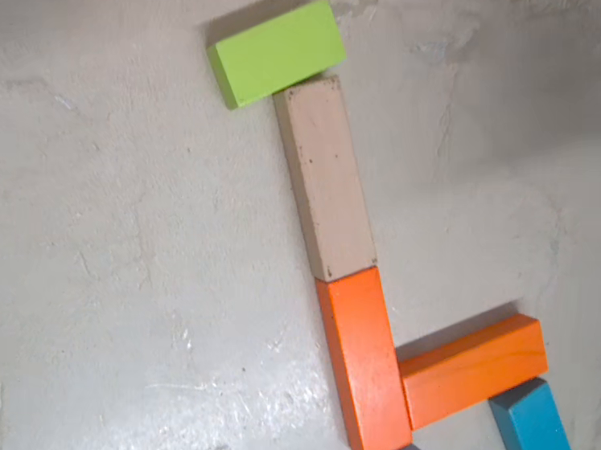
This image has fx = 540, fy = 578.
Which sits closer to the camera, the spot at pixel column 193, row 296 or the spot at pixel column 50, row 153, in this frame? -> The spot at pixel column 50, row 153
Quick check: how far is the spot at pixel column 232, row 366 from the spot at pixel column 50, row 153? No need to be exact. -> ~13 cm
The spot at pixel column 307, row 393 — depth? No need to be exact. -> ~28 cm
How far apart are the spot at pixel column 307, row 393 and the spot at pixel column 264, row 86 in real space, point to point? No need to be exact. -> ~15 cm
